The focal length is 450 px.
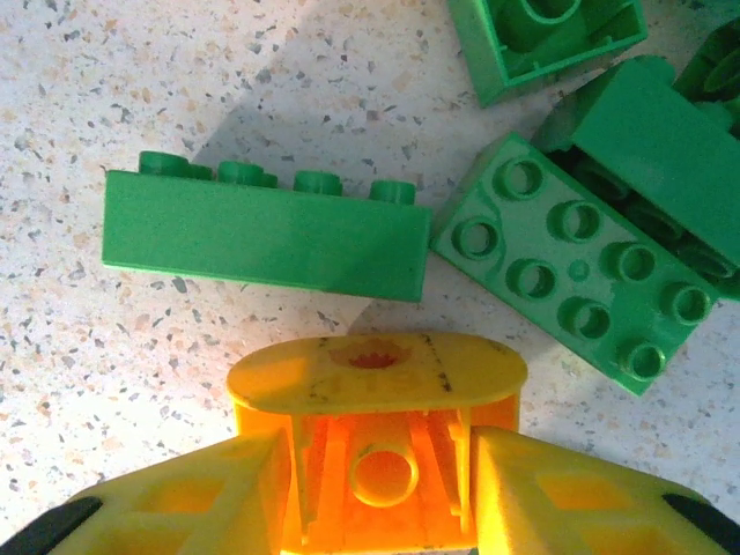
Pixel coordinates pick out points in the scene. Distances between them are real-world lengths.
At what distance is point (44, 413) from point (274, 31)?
12.0 cm

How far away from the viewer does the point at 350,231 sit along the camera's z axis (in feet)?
0.29

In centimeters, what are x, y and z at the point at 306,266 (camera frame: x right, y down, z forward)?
(-1.3, -0.3, 8.9)

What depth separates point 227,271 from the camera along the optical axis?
0.09 metres

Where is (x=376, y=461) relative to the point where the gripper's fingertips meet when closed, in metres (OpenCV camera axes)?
(-0.001, -0.001, -0.008)

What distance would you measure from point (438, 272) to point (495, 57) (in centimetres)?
5.3

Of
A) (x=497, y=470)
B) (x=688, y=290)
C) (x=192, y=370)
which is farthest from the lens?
(x=192, y=370)

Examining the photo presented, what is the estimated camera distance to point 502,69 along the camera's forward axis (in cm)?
9.2

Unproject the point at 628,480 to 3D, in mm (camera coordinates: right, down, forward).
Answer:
(38, 29, 67)

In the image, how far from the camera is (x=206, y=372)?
123 mm

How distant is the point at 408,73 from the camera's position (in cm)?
11.5

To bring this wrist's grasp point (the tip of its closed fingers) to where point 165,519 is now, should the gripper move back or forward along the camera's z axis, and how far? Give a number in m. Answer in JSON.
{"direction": "back", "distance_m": 0.035}

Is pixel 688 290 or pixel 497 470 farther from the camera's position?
pixel 688 290

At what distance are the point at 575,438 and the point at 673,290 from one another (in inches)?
2.06

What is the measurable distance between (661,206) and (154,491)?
0.10 metres

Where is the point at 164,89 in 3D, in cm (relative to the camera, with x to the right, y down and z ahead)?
(-5.2, -4.9, 11.4)

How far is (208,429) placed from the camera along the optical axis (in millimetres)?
126

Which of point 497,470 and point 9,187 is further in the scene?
point 9,187

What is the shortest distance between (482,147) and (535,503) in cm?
8.7

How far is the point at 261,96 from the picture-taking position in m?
0.12

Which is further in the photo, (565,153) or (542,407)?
(542,407)

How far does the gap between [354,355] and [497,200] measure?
0.05 m

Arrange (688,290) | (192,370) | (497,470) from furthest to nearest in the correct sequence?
(192,370) > (688,290) > (497,470)

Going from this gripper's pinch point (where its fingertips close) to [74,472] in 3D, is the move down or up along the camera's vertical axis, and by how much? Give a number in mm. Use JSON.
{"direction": "down", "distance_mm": 19}

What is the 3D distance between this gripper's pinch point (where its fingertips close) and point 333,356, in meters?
0.02

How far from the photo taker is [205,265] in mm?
88

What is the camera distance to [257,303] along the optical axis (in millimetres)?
121
